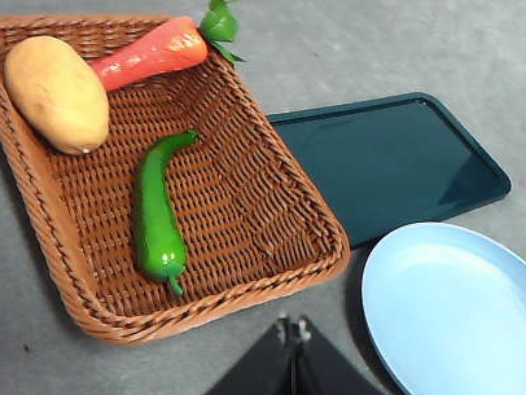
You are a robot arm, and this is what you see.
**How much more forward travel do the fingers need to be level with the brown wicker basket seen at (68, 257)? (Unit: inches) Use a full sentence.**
The axial distance from the jaws to the brown wicker basket seen at (68, 257) is 7.7 in.

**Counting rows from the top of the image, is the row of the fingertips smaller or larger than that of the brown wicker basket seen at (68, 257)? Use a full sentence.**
The row number is larger for the fingertips.

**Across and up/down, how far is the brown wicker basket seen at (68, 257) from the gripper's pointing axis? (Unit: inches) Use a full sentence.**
To line the gripper up with the brown wicker basket seen at (68, 257) in its own frame, it should move 5.1 in left and 2.7 in down.

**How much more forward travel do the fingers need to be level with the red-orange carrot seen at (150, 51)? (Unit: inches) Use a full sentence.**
The axial distance from the jaws to the red-orange carrot seen at (150, 51) is 15.3 in.

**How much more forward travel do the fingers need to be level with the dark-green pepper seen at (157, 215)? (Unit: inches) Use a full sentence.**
The axial distance from the jaws to the dark-green pepper seen at (157, 215) is 10.5 in.

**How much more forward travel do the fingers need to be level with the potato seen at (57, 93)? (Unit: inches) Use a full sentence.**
The axial distance from the jaws to the potato seen at (57, 93) is 11.7 in.

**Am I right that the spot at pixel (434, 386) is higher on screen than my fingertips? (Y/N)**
N.

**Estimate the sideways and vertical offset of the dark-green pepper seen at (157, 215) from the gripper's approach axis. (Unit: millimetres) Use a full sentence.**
To center the dark-green pepper seen at (157, 215) on the tool axis, the gripper moves 94 mm left and 69 mm down.

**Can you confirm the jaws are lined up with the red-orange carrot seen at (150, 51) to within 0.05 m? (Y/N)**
N

